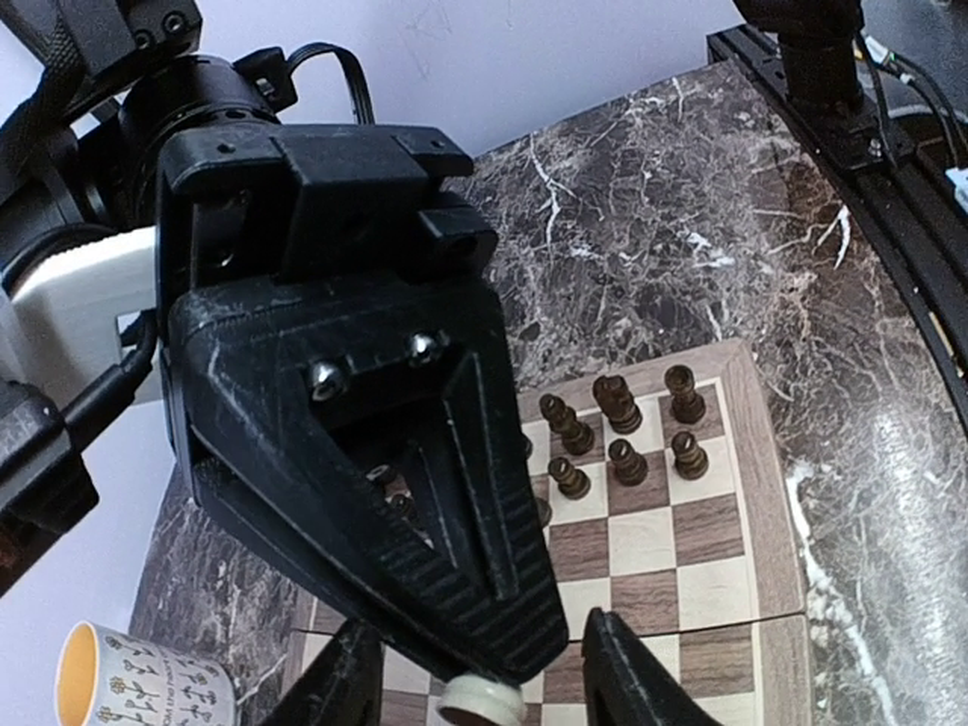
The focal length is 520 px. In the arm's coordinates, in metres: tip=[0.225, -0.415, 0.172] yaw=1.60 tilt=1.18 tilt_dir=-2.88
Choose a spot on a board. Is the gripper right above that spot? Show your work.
Board: at (693, 560)
Going straight down, the gripper lands at: (483, 640)
Gap right in the image ≈ 0.029 m
Gap up in the image ≈ 0.046 m
Image right, in the arm's axes = (cos(yaw), sin(yaw)) = (cos(1.60), sin(1.60)) = (-0.029, 1.000)
Image up, in the arm's axes = (-sin(yaw), cos(yaw)) = (-1.000, -0.029)
Move = gap right * image right + gap up * image up = 0.029 * (-0.029, 1.000) + 0.046 * (-1.000, -0.029) = (-0.047, 0.028) m
Goal = tip + move = (0.225, -0.415) + (-0.047, 0.028) = (0.178, -0.387) m
Length of the move = sqrt((-0.047)^2 + 0.028^2) = 0.055 m
Lined up (within 0.02 m)? 0.055 >= 0.02, so no
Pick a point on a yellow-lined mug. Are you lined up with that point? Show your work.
Yellow-lined mug: at (118, 679)
Going straight down, the gripper lands at: (483, 640)
Gap right in the image ≈ -0.293 m
Gap up in the image ≈ -0.019 m
Image right, in the arm's axes = (cos(yaw), sin(yaw)) = (cos(1.60), sin(1.60)) = (-0.029, 1.000)
Image up, in the arm's axes = (-sin(yaw), cos(yaw)) = (-1.000, -0.029)
Move = gap right * image right + gap up * image up = -0.293 * (-0.029, 1.000) + (-0.019) * (-1.000, -0.029) = (0.027, -0.292) m
Goal = tip + move = (0.225, -0.415) + (0.027, -0.292) = (0.252, -0.707) m
Length of the move = sqrt(0.027^2 + (-0.292)^2) = 0.293 m
Lined up (within 0.02 m)? 0.293 >= 0.02, so no
